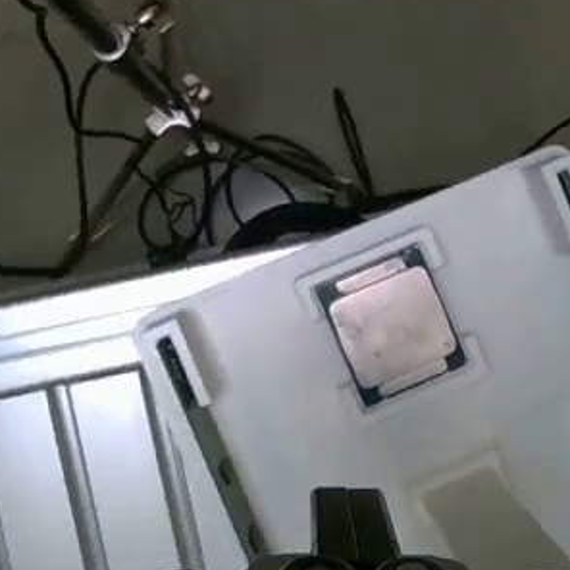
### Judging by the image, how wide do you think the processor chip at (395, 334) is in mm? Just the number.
43

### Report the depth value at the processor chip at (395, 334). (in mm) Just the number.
298

